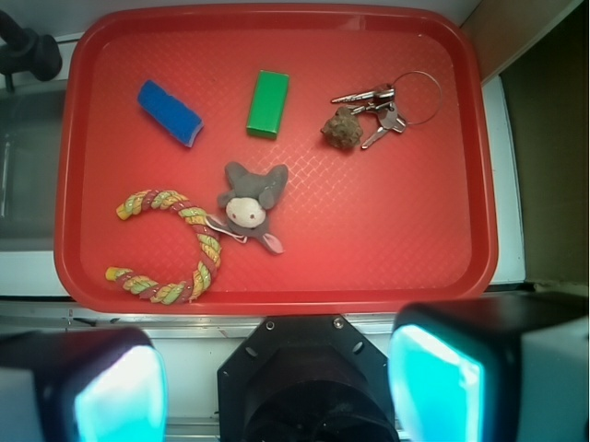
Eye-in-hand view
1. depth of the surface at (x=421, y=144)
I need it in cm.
The depth of the surface at (x=421, y=144) is 29.6 cm.
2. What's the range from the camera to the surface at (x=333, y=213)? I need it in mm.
The surface at (x=333, y=213) is at a depth of 288 mm.
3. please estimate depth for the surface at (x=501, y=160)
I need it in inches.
From the lens, the surface at (x=501, y=160) is about 12.0 in away.
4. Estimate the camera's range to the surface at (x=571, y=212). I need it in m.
In camera coordinates, the surface at (x=571, y=212) has a depth of 0.245 m.
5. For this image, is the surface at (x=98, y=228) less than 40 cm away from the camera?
yes
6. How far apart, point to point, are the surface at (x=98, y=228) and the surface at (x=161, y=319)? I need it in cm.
Straight-line distance, the surface at (x=98, y=228) to the surface at (x=161, y=319): 10.5 cm.
